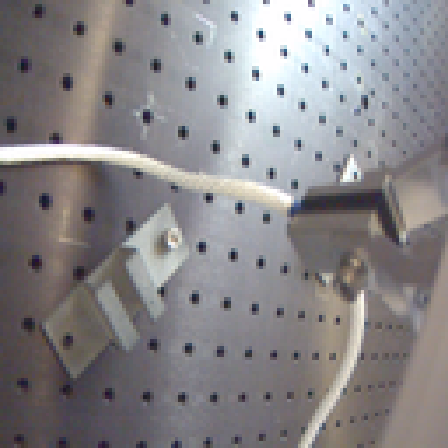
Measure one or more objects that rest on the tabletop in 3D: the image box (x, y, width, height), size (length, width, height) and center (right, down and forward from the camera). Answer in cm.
- gray metal bracket: [42, 206, 147, 172], [9.0, 3.0, 2.8], [-5.2, 2.7, 18.8] cm

